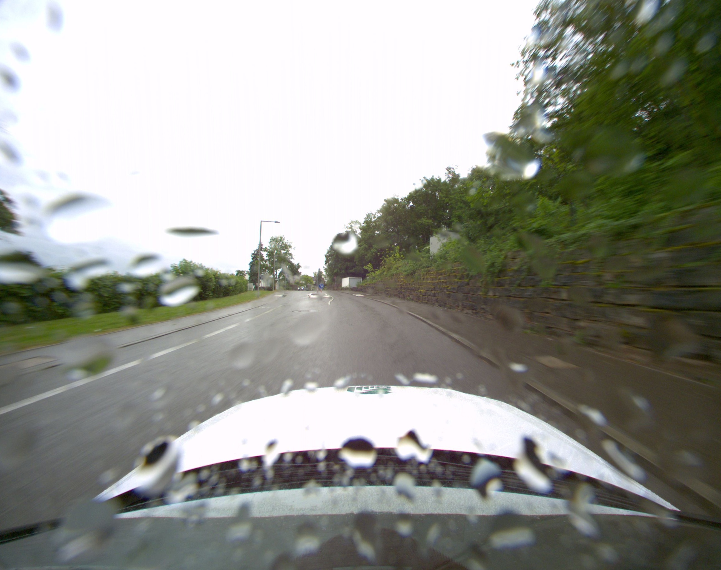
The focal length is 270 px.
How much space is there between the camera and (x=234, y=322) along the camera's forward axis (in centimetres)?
1166

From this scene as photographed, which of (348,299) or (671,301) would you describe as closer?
(671,301)

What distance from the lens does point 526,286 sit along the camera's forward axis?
28.0 feet

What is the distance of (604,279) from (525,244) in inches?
169

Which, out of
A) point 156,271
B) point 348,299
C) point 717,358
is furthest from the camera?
point 348,299

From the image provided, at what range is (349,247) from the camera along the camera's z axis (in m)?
64.7

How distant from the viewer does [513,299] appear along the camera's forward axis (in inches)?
353

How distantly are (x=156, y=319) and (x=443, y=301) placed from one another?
46.8ft

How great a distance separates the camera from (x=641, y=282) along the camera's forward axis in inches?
200

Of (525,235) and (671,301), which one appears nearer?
(671,301)

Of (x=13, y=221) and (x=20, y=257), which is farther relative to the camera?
(x=20, y=257)

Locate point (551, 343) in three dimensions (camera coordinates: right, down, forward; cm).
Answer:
(443, 141, 643)

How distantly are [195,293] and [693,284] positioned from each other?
28.4 meters

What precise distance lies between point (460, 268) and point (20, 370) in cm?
1557

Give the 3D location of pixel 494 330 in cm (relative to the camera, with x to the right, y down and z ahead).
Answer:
(391, 142, 816)

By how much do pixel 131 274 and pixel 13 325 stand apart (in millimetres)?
7758

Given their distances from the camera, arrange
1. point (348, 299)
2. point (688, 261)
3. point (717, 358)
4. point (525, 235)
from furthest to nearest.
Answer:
point (348, 299)
point (525, 235)
point (688, 261)
point (717, 358)

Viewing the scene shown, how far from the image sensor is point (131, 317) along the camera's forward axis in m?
11.4

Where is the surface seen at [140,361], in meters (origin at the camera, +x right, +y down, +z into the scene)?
(-4.70, 1.61, 5.64)

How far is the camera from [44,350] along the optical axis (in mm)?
6129

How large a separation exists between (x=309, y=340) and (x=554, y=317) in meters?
6.56

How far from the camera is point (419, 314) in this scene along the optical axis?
1267 cm

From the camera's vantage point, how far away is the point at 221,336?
8406mm
